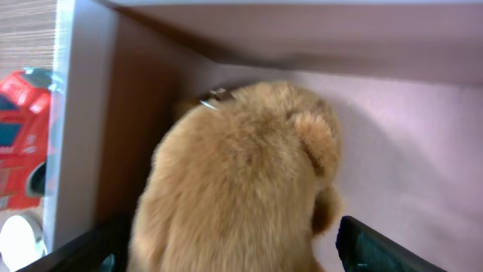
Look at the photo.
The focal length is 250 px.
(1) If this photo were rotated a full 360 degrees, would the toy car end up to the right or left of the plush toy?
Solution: left
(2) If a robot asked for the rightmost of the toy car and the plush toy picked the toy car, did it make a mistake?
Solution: yes
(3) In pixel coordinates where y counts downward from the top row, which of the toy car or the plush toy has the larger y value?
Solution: the plush toy
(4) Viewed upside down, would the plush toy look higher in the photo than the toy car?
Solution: yes
